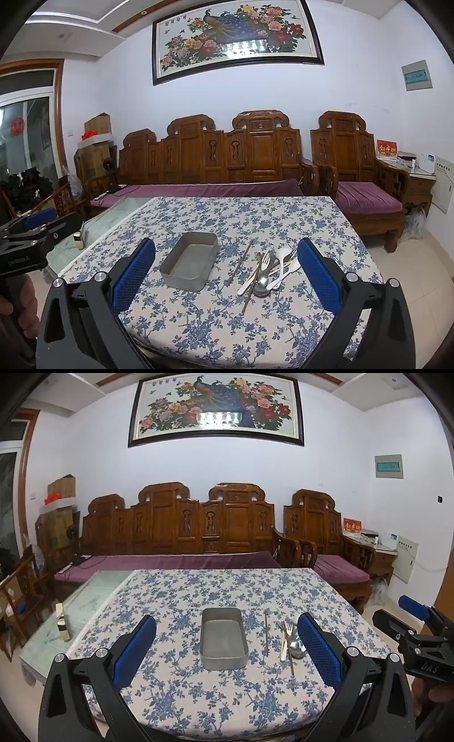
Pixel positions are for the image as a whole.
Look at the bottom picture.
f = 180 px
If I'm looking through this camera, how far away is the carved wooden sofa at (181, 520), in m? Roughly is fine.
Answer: ~1.55 m
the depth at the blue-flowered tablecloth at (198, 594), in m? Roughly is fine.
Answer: ~0.73 m
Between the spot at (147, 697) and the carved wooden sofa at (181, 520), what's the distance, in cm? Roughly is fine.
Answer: ~147 cm
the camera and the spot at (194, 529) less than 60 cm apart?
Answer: No
